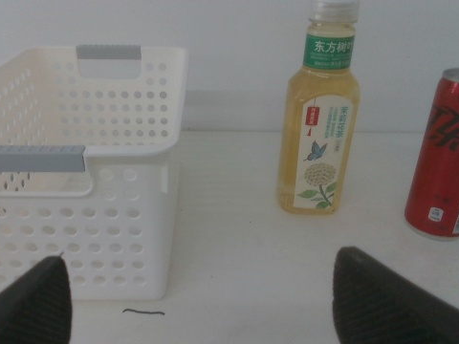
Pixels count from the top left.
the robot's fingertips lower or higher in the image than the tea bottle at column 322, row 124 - lower
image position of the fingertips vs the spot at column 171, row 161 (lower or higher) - lower
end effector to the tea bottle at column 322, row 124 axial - 11 in
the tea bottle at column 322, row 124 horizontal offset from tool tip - right by 5 in
